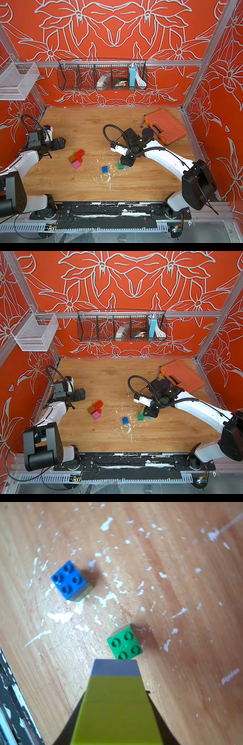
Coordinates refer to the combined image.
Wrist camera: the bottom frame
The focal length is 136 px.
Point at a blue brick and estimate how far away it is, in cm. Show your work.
Pixel: (70, 580)
Opposite edges: (60, 592), (81, 574)
Size in the image = sqrt((81 - 60)^2 + (592 - 574)^2) = 28 px
Real size: about 3.1 cm
Distance from the camera = focal length * real size / size in the image = 136 * 3.1 / 28 = 15.1 cm
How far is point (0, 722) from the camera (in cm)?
23.0
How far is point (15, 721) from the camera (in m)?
0.23
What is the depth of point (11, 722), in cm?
22.8
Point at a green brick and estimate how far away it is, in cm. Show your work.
Pixel: (124, 643)
Opposite edges: (111, 651), (136, 638)
Size in the image = sqrt((136 - 111)^2 + (651 - 638)^2) = 28 px
Real size: about 3.1 cm
Distance from the camera = focal length * real size / size in the image = 136 * 3.1 / 28 = 15.1 cm
